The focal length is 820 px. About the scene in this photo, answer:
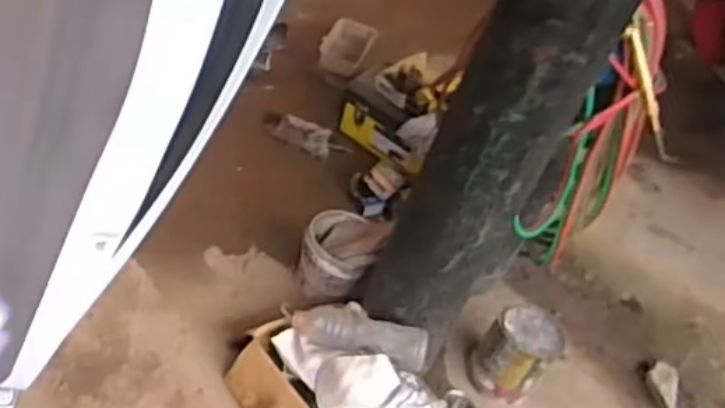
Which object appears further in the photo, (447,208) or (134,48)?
(447,208)

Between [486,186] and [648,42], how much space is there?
0.490m

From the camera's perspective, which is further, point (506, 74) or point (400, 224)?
point (400, 224)

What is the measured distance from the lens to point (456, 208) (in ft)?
5.681

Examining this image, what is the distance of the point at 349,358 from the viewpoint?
1.906m

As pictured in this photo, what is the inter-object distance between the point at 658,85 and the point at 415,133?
92.4 centimetres

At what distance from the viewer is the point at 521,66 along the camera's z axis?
4.907 ft

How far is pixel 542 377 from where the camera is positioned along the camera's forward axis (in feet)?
6.994

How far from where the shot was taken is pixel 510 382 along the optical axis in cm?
205.9

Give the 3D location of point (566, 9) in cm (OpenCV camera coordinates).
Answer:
(32.4, -32.1, 141.5)

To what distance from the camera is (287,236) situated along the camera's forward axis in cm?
266.1

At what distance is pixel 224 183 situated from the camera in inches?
98.61

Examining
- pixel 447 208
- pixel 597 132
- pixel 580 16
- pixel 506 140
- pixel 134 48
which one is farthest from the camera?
pixel 597 132

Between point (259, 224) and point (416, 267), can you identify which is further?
point (259, 224)

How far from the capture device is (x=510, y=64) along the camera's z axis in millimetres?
1503

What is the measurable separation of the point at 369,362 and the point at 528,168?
1.861 feet

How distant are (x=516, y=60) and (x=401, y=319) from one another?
2.398ft

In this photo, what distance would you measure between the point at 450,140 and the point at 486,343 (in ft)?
2.227

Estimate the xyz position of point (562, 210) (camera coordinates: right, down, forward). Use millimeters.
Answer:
(473, 12, 2144)

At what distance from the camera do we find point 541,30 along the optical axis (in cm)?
144.9

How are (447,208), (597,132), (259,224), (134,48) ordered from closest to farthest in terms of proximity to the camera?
(134,48) → (447,208) → (597,132) → (259,224)

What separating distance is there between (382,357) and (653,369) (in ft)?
2.661

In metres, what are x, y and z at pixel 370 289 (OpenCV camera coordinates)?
(0.012, 0.211, 2.082)
